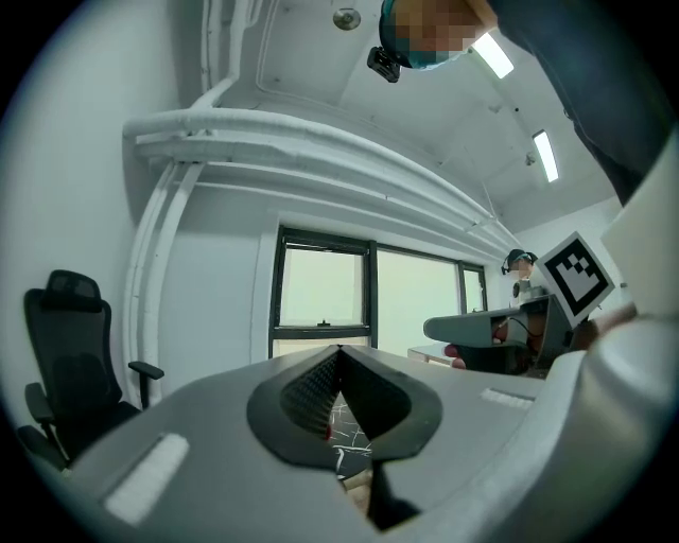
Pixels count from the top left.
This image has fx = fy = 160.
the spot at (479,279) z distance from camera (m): 2.41
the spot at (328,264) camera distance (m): 1.50
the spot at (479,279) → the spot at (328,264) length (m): 2.87
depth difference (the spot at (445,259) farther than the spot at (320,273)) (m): 0.61
